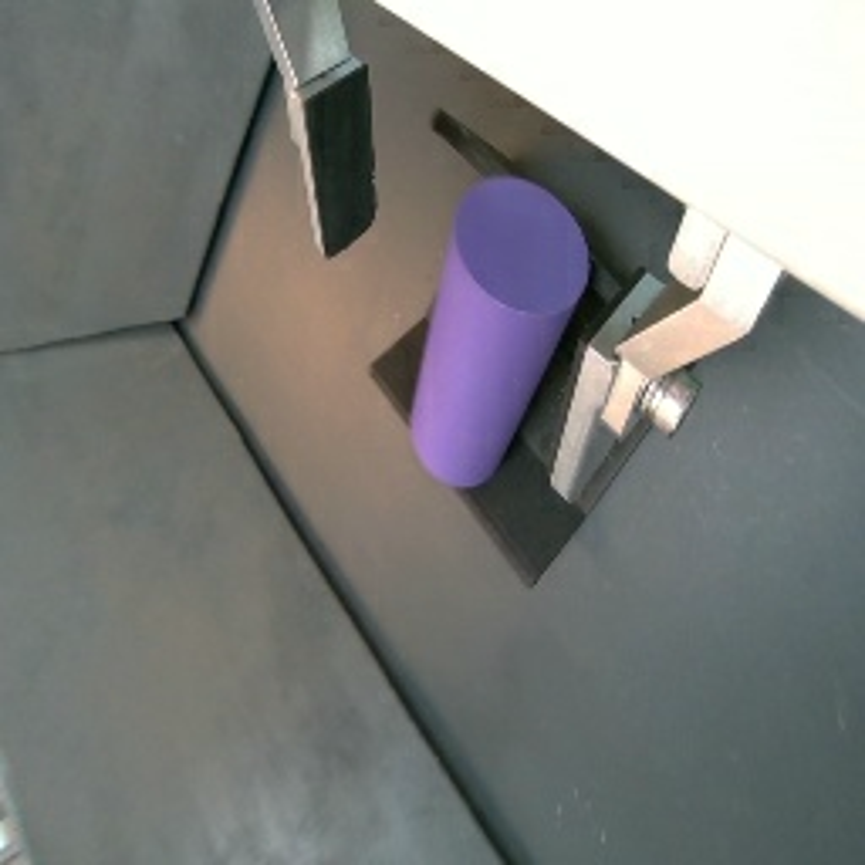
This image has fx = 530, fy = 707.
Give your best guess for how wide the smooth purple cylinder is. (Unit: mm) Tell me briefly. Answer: 45 millimeters wide.
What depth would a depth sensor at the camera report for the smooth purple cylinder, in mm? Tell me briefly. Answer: About 178 millimeters from the camera.
